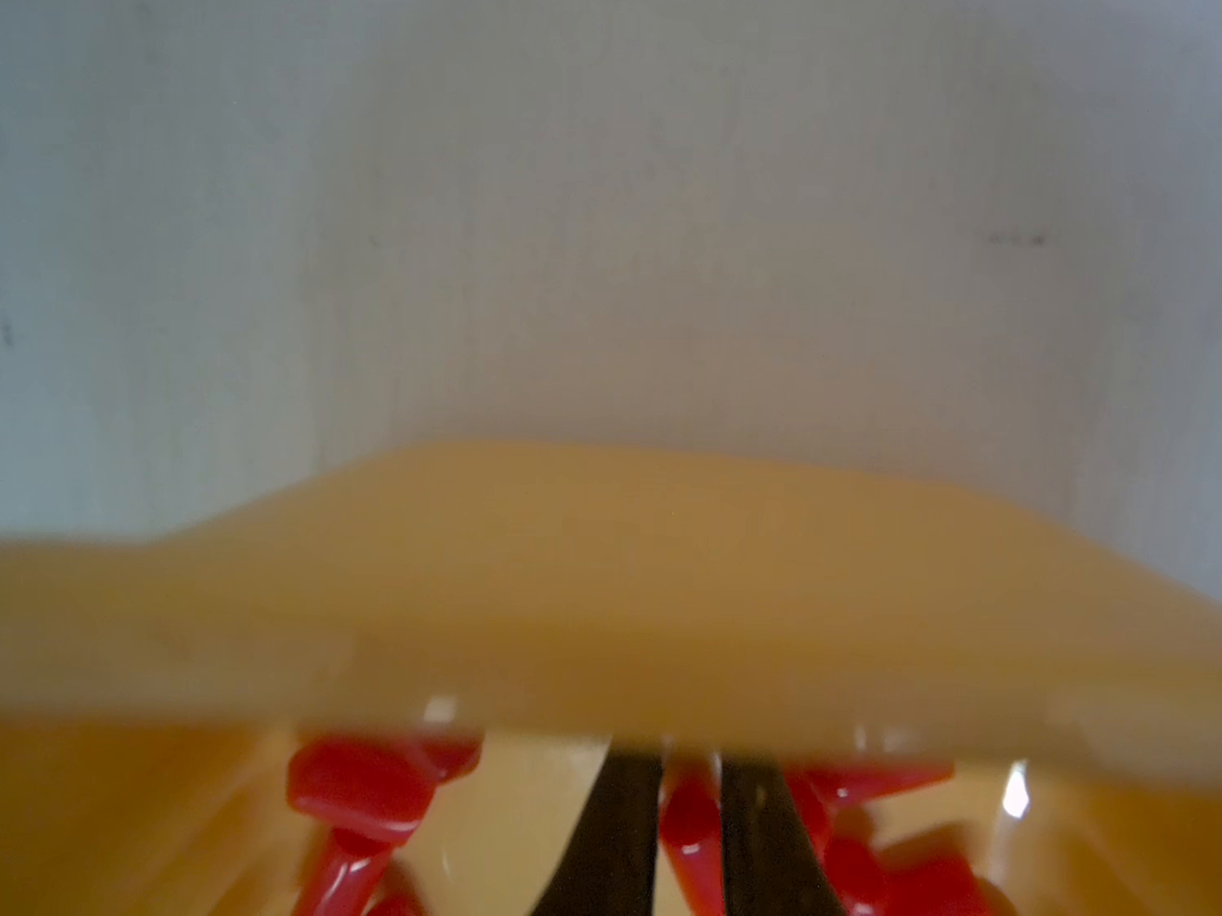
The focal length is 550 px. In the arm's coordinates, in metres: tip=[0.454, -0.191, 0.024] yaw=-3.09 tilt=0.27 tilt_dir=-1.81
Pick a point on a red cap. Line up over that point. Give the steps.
Red cap: pixel (357, 784)
Going straight down, the gripper lands at: (689, 707)
Gap right in the image ≈ -0.056 m
Gap up in the image ≈ -0.007 m
Image right, in the arm's axes = (cos(yaw), sin(yaw)) = (cos(-3.09), sin(-3.09)) = (-0.999, -0.052)
Image up, in the arm's axes = (-sin(yaw), cos(yaw)) = (0.052, -0.999)
Move = gap right × image right + gap up × image up = -0.056 × (-0.999, -0.052) + (-0.007) × (0.052, -0.999) = (0.056, 0.010) m
New position = tip + move = (0.454, -0.191) + (0.056, 0.010) = (0.510, -0.181) m
Length of the move = √(0.056² + 0.010²) = 0.057 m
Already lined up (within 0.02 m)? 0.057 ≥ 0.02, so no
